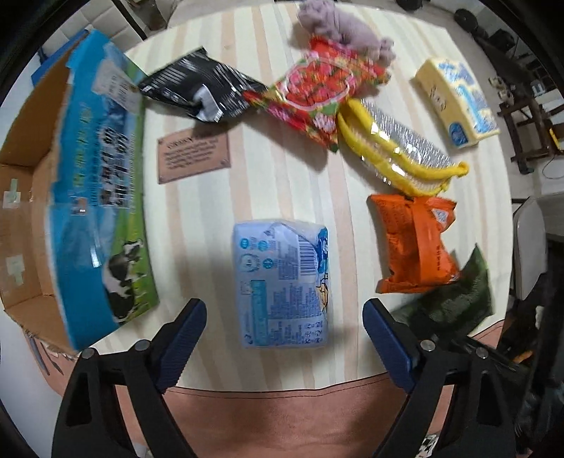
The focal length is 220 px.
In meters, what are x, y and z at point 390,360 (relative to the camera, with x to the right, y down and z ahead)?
(0.042, 0.048, 0.067)

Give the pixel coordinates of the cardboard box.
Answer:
[53, 197]

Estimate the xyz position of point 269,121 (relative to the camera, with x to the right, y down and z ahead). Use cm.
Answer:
(-1.2, -9.6, 15.8)

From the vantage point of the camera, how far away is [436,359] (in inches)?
2.04

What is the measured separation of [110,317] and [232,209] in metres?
0.128

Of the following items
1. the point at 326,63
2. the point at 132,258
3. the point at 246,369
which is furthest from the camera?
the point at 246,369

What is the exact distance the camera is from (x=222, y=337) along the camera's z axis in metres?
0.173

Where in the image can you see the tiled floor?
[525, 180]

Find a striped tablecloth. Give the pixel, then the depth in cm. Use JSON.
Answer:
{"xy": [282, 183], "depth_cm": 16.2}

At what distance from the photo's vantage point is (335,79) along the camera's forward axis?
0.419 feet

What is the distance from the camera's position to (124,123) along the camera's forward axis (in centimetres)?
13.2

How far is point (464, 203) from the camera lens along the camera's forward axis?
0.157 metres

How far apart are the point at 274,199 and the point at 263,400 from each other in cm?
20.0

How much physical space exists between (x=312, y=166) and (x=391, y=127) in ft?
0.274

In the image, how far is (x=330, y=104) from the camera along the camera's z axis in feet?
0.435

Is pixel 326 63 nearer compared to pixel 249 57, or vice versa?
pixel 326 63

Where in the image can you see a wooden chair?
(529, 123)

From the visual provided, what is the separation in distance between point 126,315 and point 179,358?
4.04 inches

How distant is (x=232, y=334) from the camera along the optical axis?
17.3 centimetres

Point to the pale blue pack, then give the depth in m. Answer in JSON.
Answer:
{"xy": [282, 282], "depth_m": 0.149}

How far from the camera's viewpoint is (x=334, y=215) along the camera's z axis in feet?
0.533

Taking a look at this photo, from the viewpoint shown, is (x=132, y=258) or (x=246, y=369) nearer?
(x=132, y=258)
